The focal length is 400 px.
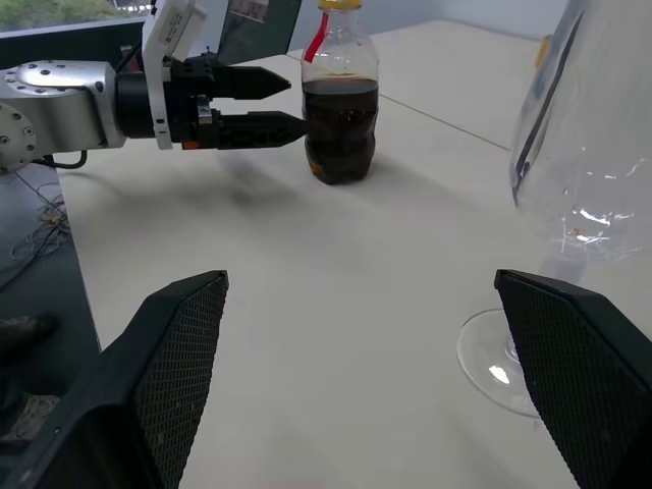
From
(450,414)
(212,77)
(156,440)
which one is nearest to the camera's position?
(156,440)

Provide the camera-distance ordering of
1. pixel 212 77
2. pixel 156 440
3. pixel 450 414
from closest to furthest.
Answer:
1. pixel 156 440
2. pixel 450 414
3. pixel 212 77

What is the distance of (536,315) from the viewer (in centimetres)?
8.5

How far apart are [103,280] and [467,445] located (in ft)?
0.89

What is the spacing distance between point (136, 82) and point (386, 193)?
0.23 m

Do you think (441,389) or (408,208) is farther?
(408,208)

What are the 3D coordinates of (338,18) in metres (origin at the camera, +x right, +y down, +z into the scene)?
(0.013, -0.176, 0.310)

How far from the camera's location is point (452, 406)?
212 mm

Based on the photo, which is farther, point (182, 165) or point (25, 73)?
point (182, 165)

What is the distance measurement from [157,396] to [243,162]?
37.8 centimetres

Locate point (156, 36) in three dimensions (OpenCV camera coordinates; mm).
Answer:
(-109, -136, 260)

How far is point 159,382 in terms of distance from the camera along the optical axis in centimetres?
6.2

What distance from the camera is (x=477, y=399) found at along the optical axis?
0.21 meters

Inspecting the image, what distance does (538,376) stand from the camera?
0.273 ft

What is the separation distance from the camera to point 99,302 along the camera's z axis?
28.6 cm

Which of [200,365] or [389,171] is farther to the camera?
[389,171]

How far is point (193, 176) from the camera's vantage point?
0.40 meters

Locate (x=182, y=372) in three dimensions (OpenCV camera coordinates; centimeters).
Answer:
(-2.5, 2.3, 7.2)

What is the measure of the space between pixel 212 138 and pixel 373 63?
14.6cm

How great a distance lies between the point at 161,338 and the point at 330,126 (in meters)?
0.30

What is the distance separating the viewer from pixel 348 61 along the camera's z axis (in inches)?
12.62

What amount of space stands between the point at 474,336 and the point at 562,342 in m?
0.18

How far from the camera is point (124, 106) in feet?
0.98
